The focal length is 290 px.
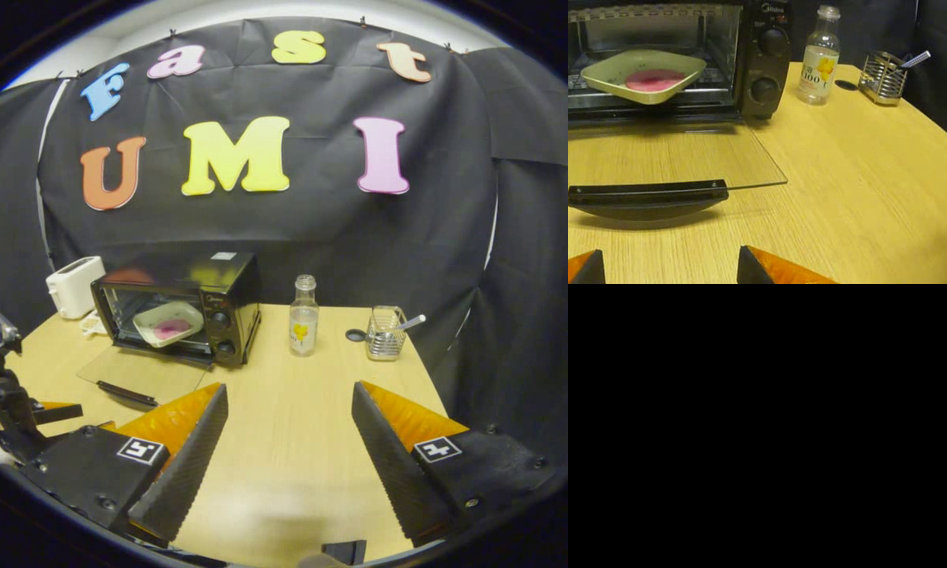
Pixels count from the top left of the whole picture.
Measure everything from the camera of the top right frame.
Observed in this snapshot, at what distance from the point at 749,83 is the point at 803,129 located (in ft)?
0.36

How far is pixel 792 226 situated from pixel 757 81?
19.4cm

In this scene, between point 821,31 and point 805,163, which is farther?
point 821,31

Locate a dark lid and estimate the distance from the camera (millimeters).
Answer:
[844,85], 565 millimeters

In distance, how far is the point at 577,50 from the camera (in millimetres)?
375

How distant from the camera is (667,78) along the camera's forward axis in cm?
34.3

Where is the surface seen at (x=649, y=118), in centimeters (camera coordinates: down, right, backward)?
(-3.3, -13.1, -32.9)

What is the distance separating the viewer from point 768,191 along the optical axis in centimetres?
28.8

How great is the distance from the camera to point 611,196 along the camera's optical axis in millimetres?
193

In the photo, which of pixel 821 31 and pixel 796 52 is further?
pixel 796 52

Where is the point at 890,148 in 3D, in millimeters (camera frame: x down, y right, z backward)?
(12, 207, -401)

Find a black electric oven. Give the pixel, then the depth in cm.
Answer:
[761,50], 31.2 cm

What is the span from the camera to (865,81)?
544mm

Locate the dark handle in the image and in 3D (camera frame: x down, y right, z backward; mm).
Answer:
(646, 195), at (48, -83, -202)

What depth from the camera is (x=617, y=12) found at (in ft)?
0.78

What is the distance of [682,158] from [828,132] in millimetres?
214

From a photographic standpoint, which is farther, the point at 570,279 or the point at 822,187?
the point at 822,187

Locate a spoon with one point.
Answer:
(918, 59)

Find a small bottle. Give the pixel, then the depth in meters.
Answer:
[819,57], 0.421 meters

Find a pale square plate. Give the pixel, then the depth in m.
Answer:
[643,74], 0.348 m

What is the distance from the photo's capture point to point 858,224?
0.27 metres

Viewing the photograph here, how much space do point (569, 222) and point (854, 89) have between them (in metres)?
0.56

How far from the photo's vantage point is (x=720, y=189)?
223mm
